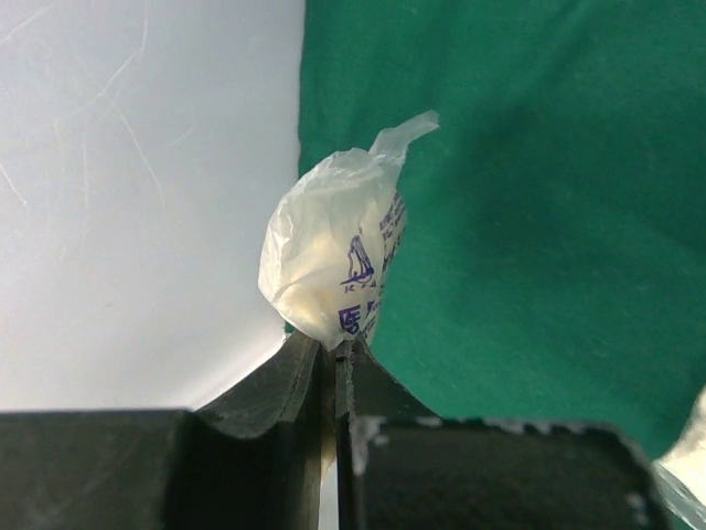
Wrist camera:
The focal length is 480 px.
<question>Estimate the camera's range to pixel [273, 374].</question>
<answer>~3.7 inches</answer>
<question>Check whether the distance from the camera to pixel [655, 103] exceeds 12 inches. Answer yes or no.</question>
<answer>No</answer>
<question>What's the camera's distance to pixel [537, 377]?</question>
<answer>~8.8 inches</answer>
